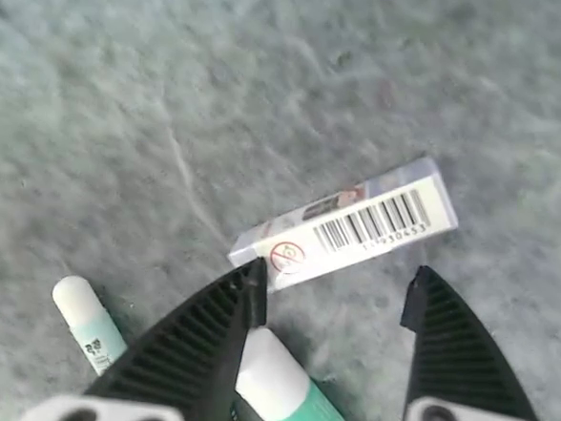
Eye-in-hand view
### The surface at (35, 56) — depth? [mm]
129

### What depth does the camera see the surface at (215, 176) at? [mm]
130

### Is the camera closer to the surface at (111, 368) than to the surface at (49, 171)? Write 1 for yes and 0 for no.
1

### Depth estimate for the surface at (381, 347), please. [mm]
139

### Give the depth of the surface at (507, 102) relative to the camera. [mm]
109

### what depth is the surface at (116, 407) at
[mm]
76

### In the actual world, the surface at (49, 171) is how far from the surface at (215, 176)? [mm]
55

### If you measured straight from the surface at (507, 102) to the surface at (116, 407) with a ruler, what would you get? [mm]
111

